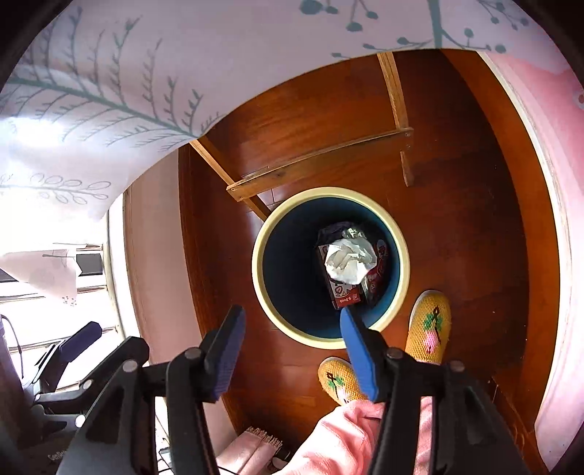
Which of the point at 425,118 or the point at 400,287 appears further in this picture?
the point at 425,118

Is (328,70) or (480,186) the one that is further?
(328,70)

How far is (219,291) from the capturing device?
716mm

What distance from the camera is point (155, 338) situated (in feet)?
1.53

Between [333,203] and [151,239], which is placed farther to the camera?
[151,239]

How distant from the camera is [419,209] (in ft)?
1.54

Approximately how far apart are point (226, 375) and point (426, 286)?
0.53 m

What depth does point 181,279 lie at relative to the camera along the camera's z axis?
2.027 feet

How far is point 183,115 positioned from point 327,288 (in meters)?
0.44

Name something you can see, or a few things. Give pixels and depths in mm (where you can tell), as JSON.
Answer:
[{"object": "crumpled white tissue", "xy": [351, 262], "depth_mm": 389}, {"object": "white leaf-print cloth", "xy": [109, 91]}, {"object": "pink wall", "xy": [571, 177]}]

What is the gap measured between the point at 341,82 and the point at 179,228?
0.70 metres

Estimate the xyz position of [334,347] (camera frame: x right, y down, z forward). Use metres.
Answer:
(0.062, 0.144, 0.309)

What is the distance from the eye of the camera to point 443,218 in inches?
17.61

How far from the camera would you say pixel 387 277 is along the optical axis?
0.41m

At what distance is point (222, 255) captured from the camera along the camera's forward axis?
70.5cm

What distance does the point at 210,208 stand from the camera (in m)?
0.72

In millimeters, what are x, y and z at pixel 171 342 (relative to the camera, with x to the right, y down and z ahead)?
(-335, 249, 513)
